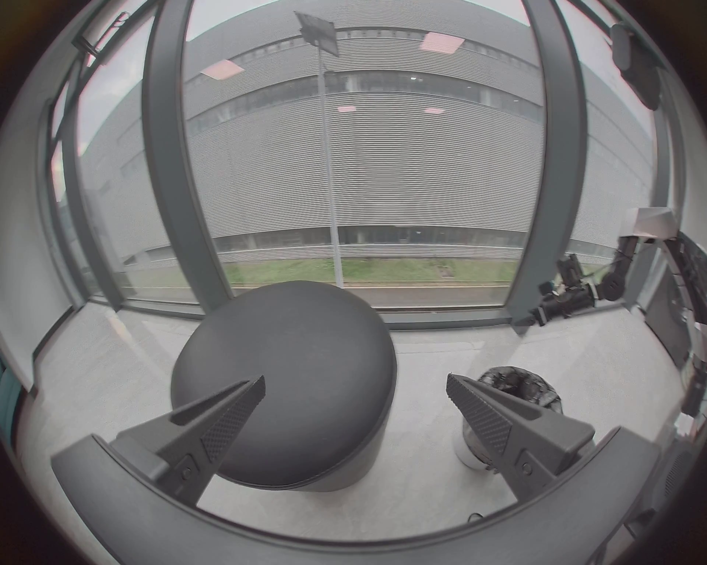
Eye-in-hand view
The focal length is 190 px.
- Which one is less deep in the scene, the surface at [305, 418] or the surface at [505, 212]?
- The surface at [305, 418].
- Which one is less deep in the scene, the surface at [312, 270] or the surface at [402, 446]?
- The surface at [402, 446].
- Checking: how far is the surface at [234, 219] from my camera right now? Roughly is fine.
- It's about 26 inches away.
